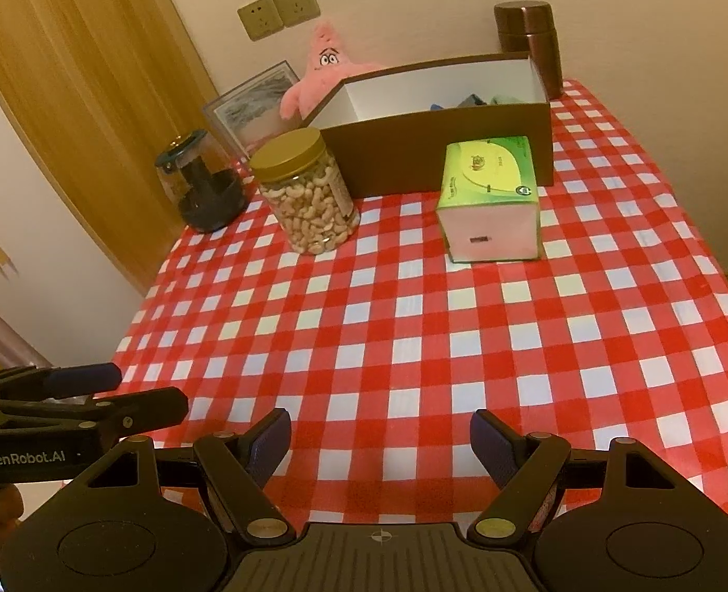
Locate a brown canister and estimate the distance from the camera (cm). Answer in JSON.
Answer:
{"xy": [529, 41], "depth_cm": 54.1}

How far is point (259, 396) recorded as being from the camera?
373 mm

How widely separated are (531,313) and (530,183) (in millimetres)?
124

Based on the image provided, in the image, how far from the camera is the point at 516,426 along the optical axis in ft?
0.89

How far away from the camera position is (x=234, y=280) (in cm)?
52.9

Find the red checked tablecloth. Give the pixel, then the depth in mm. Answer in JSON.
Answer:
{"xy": [459, 327], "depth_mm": 355}

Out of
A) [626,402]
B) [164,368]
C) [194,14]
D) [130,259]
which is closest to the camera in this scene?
[626,402]

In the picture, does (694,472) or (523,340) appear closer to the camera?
(694,472)

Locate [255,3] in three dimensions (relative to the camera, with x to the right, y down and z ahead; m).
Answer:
(-0.236, -0.633, 0.644)

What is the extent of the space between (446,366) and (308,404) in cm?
13.0

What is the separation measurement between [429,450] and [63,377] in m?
0.27

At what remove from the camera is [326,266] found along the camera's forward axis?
0.48 metres

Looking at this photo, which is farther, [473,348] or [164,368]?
[164,368]

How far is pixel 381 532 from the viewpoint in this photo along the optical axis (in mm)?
54

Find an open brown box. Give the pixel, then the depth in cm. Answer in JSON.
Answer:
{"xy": [433, 139], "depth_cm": 44.7}

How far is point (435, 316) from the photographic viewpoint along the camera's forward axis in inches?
14.70

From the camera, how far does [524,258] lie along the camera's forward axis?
379 mm

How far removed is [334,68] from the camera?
2.193 ft

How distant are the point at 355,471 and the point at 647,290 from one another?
1.042 feet

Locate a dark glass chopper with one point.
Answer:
[202,189]

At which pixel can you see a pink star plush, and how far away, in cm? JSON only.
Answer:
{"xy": [319, 75], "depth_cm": 67.3}

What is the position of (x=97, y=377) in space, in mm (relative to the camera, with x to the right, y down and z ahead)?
(-174, 50, 208)
